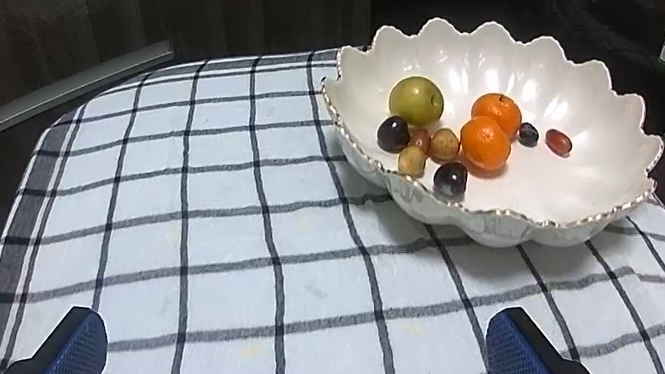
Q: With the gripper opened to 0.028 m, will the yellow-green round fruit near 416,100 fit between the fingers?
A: no
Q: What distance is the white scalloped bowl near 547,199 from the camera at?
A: 33.4 cm
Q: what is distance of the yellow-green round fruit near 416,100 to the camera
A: 38.1 cm
